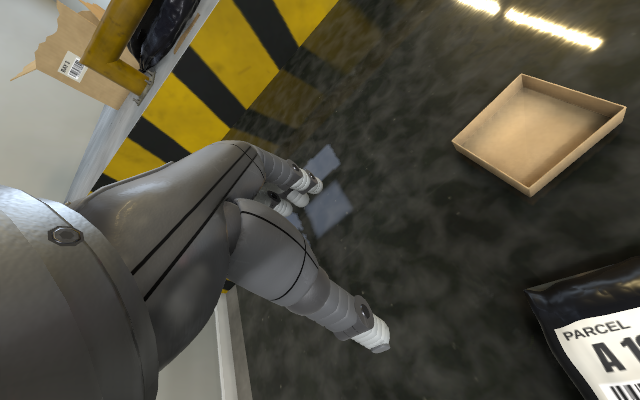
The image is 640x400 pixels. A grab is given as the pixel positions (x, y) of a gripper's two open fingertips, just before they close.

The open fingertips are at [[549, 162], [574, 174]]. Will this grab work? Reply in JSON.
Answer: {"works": true}

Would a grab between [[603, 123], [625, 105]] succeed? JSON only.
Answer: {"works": false, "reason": "off_balance"}

